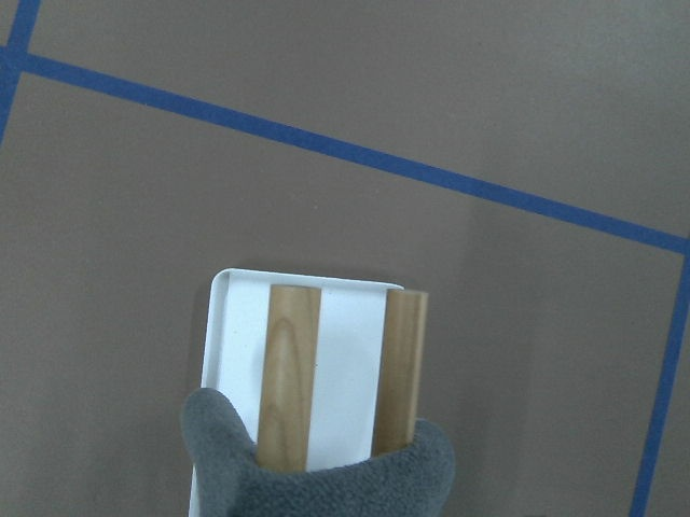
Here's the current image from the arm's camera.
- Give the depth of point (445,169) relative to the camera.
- 0.286 m.
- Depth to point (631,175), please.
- 0.302 m.
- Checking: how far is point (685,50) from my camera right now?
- 0.308 m.
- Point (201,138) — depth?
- 0.267 m.
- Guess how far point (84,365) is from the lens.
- 0.257 m.
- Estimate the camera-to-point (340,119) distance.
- 0.277 m.
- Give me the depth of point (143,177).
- 0.262 m.
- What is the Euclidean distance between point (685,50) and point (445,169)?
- 0.174 m.
